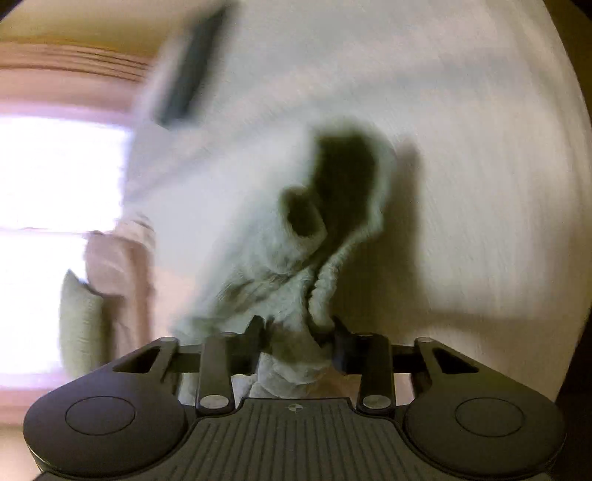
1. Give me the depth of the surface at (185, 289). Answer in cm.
42.0 centimetres, roughly.
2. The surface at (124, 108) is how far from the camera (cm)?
I'd say 105.6 centimetres.
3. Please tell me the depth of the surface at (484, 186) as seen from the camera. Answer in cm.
The surface at (484, 186) sits about 13.1 centimetres away.
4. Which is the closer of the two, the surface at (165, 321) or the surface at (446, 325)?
Pretty sure it's the surface at (446, 325).
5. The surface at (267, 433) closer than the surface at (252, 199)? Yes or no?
Yes.
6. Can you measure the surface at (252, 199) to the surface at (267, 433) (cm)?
approx 25.9 centimetres
